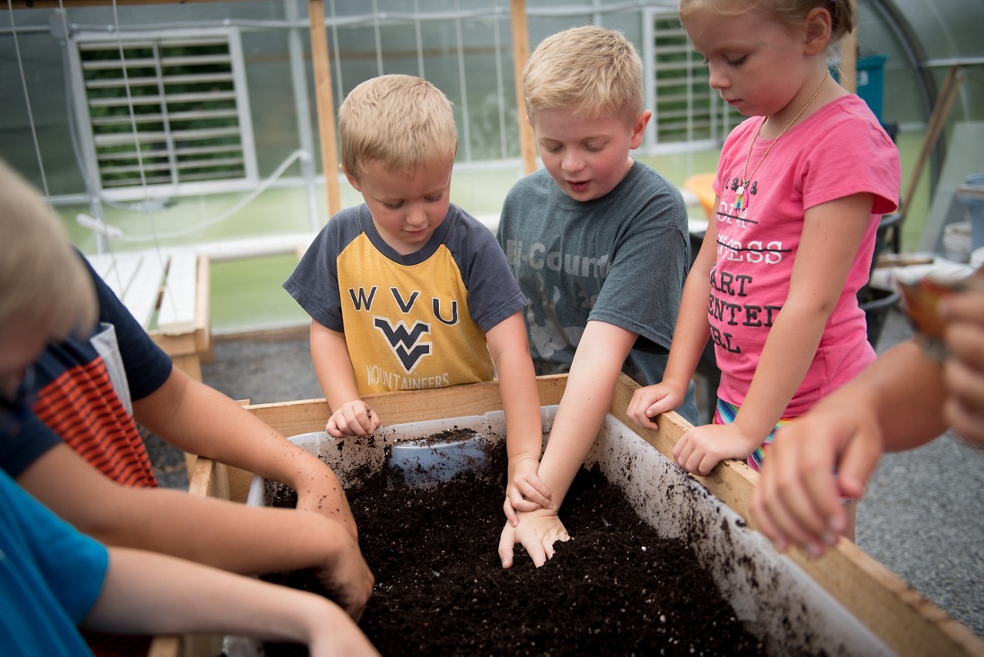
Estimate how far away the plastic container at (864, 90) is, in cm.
317.2
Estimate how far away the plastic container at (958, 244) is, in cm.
369.1
